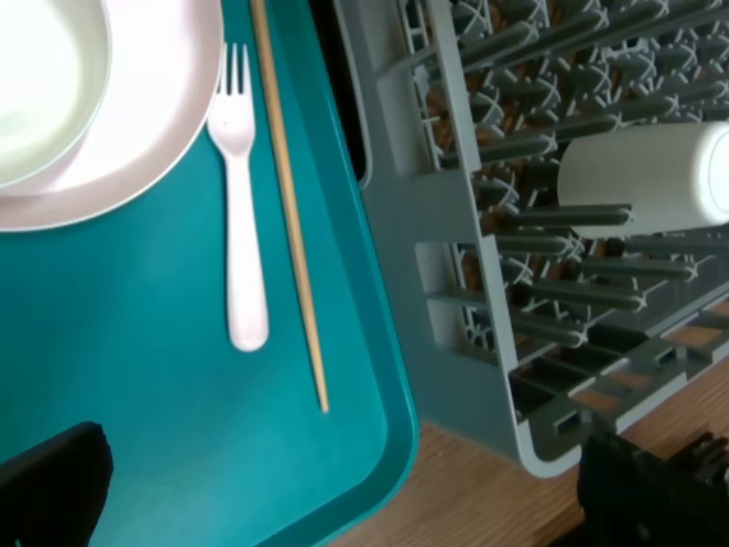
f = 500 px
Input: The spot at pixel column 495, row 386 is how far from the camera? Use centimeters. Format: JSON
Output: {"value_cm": 24.7}
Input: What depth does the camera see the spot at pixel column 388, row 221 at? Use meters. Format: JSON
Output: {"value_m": 0.277}
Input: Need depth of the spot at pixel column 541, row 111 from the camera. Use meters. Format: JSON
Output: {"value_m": 0.342}
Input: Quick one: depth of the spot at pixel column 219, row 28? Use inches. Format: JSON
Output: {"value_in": 9.2}
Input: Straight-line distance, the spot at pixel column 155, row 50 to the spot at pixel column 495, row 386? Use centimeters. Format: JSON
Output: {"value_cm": 23.5}
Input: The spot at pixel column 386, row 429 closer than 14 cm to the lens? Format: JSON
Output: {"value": false}
